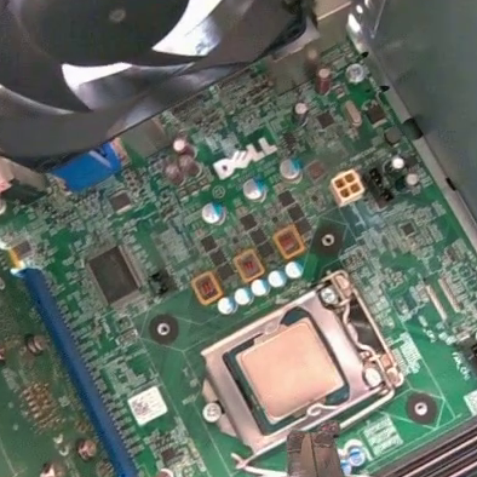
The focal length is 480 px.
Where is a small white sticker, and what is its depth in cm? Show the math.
Location: (145, 407)
Edges: (132, 413), (162, 398)
Apparent size = sqrt((162 - 132)**2 + (413 - 398)**2) = 34 px
Real size ~ 1.4 cm
Depth = focal length * real size / apparent size = 480 * 1.4 / 34 = 19.8 cm
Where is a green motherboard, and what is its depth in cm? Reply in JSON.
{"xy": [403, 306], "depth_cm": 19.1}
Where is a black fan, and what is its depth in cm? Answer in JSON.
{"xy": [102, 28], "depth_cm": 10.4}
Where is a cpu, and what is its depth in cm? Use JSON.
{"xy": [285, 371], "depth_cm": 18.5}
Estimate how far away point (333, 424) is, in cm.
18.2
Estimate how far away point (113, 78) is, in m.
0.14
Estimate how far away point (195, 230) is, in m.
0.20
